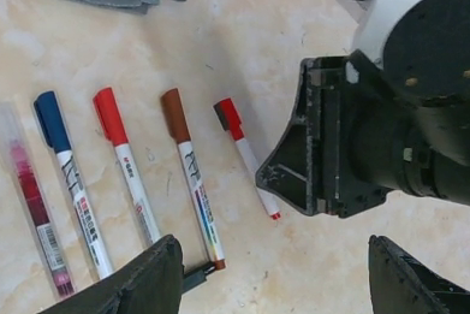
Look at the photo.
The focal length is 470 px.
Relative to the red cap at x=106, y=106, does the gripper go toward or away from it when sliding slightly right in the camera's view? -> away from
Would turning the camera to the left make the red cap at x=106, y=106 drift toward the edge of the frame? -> no
